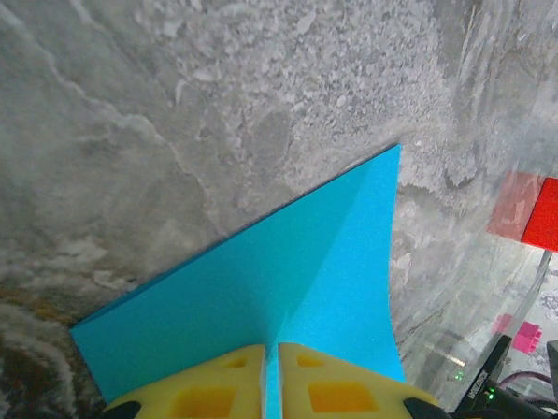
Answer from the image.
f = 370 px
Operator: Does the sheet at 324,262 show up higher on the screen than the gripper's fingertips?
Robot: yes
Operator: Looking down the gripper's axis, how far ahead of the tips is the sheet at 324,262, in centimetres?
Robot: 1.7 centimetres
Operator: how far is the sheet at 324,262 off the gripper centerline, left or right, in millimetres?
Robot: right 15 millimetres
